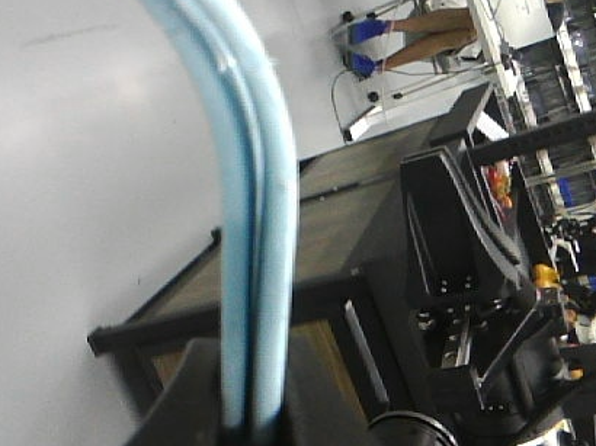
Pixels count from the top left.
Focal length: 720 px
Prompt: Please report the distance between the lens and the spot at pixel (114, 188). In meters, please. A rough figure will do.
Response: Estimated at 1.7 m.

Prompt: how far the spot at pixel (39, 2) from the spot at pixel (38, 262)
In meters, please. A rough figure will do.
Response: Somewhere around 0.6 m.

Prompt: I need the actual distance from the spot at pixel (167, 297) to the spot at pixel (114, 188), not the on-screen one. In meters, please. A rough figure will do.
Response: About 0.3 m.

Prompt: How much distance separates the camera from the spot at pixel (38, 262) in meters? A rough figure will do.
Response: Somewhere near 1.4 m.

